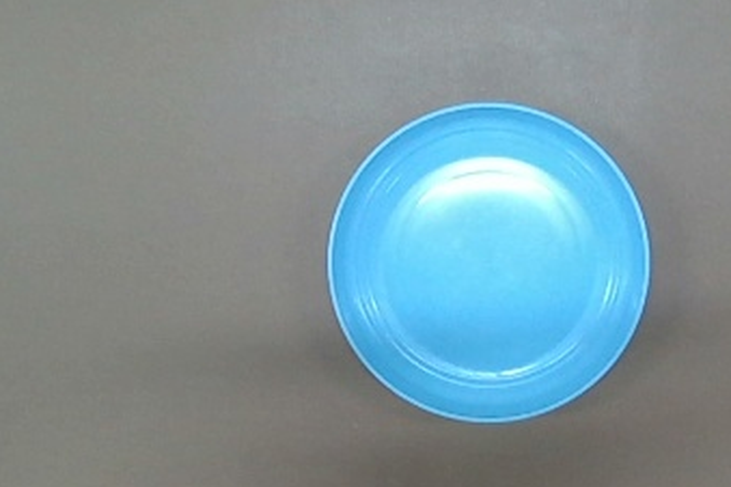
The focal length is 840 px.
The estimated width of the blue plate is 20.0 cm.
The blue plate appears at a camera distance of 53.6 cm.
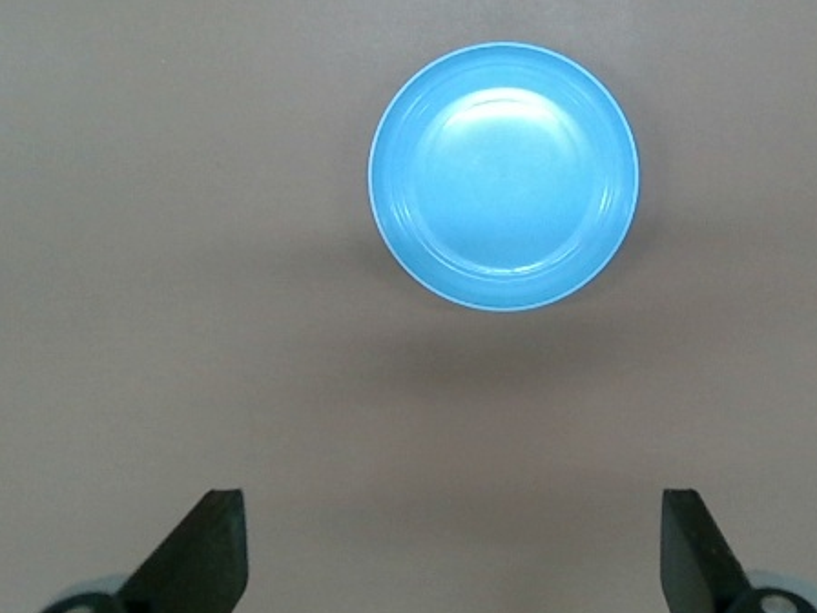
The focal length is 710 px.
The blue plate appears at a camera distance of 53.9 cm.
